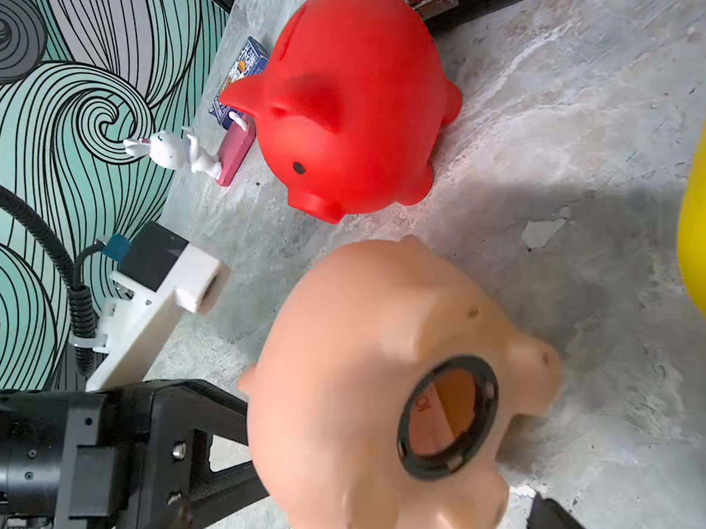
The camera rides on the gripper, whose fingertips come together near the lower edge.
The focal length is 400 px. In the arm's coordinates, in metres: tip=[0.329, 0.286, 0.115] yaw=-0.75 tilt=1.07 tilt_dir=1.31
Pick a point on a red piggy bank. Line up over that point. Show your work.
Red piggy bank: pixel (356, 98)
Spot straight below the gripper: (463, 511)
Offset right in the image ≈ -0.021 m
Offset up in the image ≈ 0.168 m
Image right, in the arm's axes = (cos(yaw), sin(yaw)) = (cos(-0.75), sin(-0.75)) = (0.732, -0.682)
Image up, in the arm's axes = (-sin(yaw), cos(yaw)) = (0.682, 0.732)
Move = offset right · image right + offset up · image up = -0.021 · (0.732, -0.682) + 0.168 · (0.682, 0.732) = (0.099, 0.137) m
Goal = tip + move = (0.329, 0.286) + (0.099, 0.137) = (0.428, 0.423) m
Distance to move = √(0.099² + 0.137²) = 0.169 m
Already lined up (within 0.02 m)? 0.169 ≥ 0.02, so no
